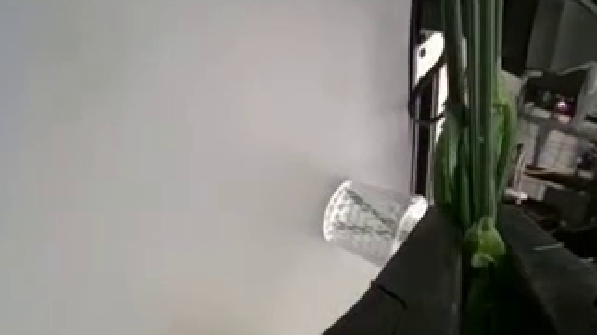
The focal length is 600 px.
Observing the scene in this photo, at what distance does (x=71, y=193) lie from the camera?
0.32 meters

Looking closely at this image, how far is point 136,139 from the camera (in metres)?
0.34

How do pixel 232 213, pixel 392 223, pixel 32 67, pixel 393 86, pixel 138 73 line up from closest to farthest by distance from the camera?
1. pixel 32 67
2. pixel 138 73
3. pixel 232 213
4. pixel 392 223
5. pixel 393 86

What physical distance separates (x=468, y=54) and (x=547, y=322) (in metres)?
0.05

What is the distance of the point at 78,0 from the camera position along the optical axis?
0.928 ft

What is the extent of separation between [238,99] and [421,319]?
1.108ft

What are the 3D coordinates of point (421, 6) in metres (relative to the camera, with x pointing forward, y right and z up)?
(0.549, 0.116, 0.152)

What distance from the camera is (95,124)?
31.3 cm

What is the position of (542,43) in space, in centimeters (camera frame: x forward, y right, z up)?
(46.9, 20.2, 10.3)

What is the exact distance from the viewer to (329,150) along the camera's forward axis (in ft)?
1.71

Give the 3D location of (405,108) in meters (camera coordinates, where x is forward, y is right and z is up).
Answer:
(0.633, 0.114, 0.063)

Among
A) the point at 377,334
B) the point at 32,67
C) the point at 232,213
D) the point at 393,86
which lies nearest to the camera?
the point at 377,334

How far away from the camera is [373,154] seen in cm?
60.3

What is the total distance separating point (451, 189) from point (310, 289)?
48.7 cm

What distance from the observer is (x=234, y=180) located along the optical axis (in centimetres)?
42.1

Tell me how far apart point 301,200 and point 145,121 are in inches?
7.63

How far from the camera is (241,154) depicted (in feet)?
1.37

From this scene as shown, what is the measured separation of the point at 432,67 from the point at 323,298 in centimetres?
25.3

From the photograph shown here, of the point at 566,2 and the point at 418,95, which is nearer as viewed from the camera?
the point at 566,2

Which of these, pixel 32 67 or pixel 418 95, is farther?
pixel 418 95

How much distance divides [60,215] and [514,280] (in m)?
0.27

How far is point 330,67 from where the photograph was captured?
480mm
